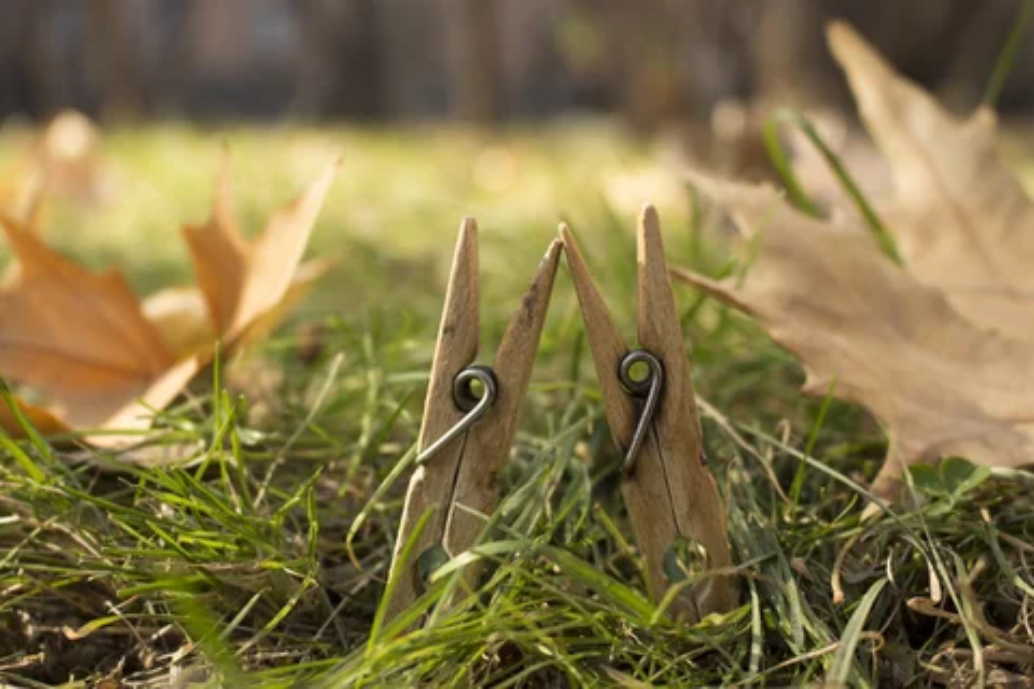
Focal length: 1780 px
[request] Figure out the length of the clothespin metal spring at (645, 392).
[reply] 2.2 cm
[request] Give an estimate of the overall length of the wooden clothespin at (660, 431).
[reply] 7.1 cm
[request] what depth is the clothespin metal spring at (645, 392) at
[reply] 30.8 cm
